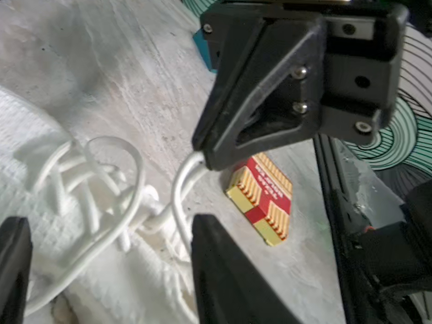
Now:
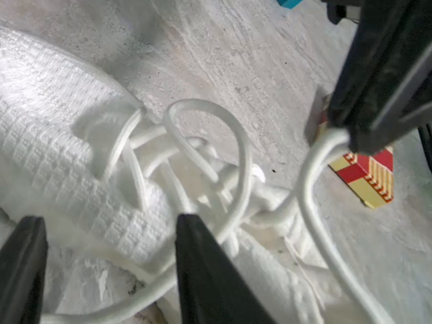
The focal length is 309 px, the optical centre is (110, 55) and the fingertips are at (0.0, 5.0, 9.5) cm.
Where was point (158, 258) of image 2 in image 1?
[70, 254]
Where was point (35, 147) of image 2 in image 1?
out of view
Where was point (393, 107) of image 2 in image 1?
[227, 136]
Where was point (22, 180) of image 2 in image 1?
out of view
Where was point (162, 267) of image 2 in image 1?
[72, 260]
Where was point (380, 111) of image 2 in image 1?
[219, 138]
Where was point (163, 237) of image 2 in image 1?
[75, 236]
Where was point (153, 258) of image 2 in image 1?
[66, 254]
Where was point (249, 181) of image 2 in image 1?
[140, 195]
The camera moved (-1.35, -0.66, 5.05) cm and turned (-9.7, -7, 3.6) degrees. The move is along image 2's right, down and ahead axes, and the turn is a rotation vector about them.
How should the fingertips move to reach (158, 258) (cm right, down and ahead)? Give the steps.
Match in image 1: (70, 254)
Lens distortion: small
With the camera's turn undone = (70, 254) rotated by (9.7, 7, -3.6) degrees = (120, 187)
Shift in y = 187 − 258 = -71 px
Pixels from centre = 187 − 55 = 132 px
Depth = (focal length × move down − pixels from centre × move ahead) / shift = (309 × (-0.66) − 132 × 5.05) / (-71) = (-203.94 − 666.6) / (-71) = -870.54 / (-71) = 12.3 cm
Right of the camera ≈ 1.9 cm
Down from the camera ≈ 7.6 cm
Offset = (right, down, depth) − fingertips = (1.9, 7.6, 12.3) − (0.0, 5.0, 9.5) = (1.9, 2.6, 2.8) cm
Between the fingers? no
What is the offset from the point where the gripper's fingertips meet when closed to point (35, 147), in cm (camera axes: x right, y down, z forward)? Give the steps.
Match in image 1: out of view, so can't triangulate
Depth by eye ≈ 13.2 cm
Right of the camera ≈ -3.2 cm
Down from the camera ≈ 3.7 cm
Offset = (right, down, depth) − fingertips = (-3.2, 3.7, 13.2) − (0.0, 5.0, 9.5) = (-3.2, -1.3, 3.7) cm
Between the fingers? no
